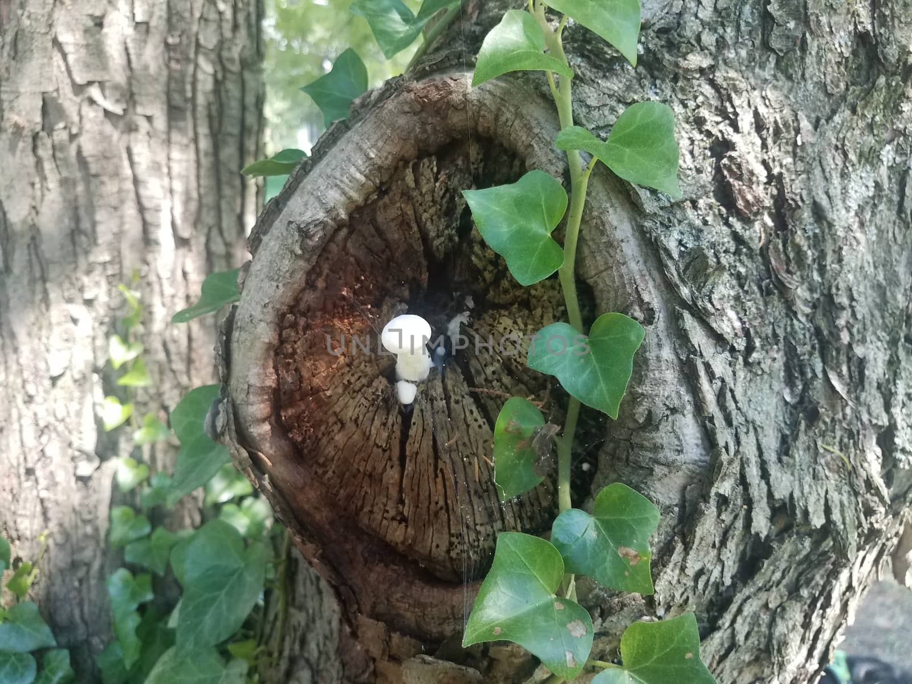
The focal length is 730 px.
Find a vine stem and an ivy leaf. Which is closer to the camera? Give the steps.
Vine stem: at (569, 245), depth ≈ 26.7 cm
Ivy leaf: at (218, 588), depth ≈ 36.8 cm
Depths: 26.7 < 36.8
Closer to the camera: vine stem
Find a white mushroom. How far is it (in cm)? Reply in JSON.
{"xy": [408, 346], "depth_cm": 27.6}
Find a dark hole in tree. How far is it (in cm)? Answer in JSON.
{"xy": [458, 397], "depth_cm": 29.4}
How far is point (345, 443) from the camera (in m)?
0.30
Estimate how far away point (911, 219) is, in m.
0.31
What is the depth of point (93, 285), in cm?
42.5
